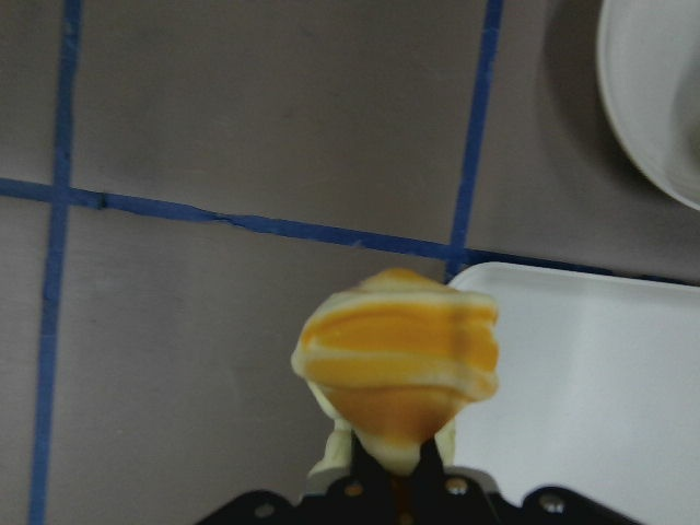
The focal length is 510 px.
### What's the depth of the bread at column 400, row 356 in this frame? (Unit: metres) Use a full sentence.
The bread at column 400, row 356 lies at roughly 0.127 metres from the camera.

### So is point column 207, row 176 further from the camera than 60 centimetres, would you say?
Nope.

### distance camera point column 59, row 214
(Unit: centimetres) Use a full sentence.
Relative to the camera, point column 59, row 214 sits at a depth of 30.1 centimetres.

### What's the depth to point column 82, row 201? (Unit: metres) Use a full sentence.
The estimated depth of point column 82, row 201 from the camera is 0.302 metres.

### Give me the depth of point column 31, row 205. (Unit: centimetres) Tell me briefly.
The depth of point column 31, row 205 is 29.9 centimetres.

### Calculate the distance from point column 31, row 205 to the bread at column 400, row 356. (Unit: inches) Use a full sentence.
The segment joining point column 31, row 205 and the bread at column 400, row 356 has a length of 10.7 inches.

